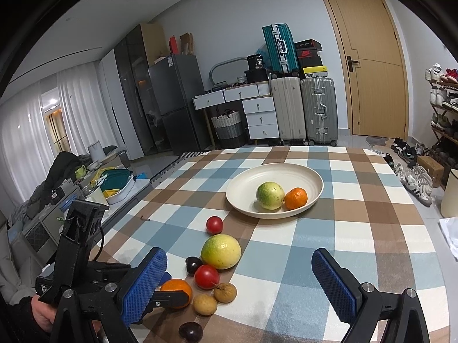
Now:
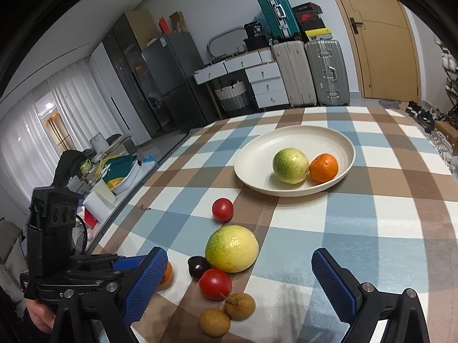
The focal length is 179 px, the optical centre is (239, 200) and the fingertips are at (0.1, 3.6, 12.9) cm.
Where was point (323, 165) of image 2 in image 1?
[295, 196]
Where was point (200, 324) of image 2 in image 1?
[193, 305]
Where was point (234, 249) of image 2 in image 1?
[224, 250]
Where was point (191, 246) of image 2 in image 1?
[187, 251]
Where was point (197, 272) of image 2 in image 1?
[193, 269]
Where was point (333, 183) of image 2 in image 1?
[301, 210]
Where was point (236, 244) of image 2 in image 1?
[225, 246]
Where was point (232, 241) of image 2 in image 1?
[223, 244]
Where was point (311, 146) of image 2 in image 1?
[289, 180]
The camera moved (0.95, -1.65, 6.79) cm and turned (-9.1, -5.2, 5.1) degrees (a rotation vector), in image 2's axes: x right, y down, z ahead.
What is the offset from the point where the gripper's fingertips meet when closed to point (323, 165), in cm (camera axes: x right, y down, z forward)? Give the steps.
In image 1: (295, 196)
Lens distortion: too large to triangulate
Depth by eye ≈ 20.6 cm
Right of the camera ≈ 10.6 cm
Down from the camera ≈ -4.5 cm
From the fingertips = (right, down, depth) - fingertips = (10.6, -4.5, 20.6) - (0.1, 3.6, 12.9) = (10.5, -8.1, 7.7) cm
Would the fingertips close on that exact spot? no
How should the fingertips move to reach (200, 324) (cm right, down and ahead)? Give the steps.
In image 1: (193, 305)
Lens distortion: too large to triangulate
Depth by eye ≈ 12.9 cm
Right of the camera ≈ -3.5 cm
Down from the camera ≈ 11.0 cm
From the fingertips = (right, down, depth) - fingertips = (-3.5, 11.0, 12.9) - (0.1, 3.6, 12.9) = (-3.6, 7.4, 0.0) cm
Would the fingertips close on that exact spot? no
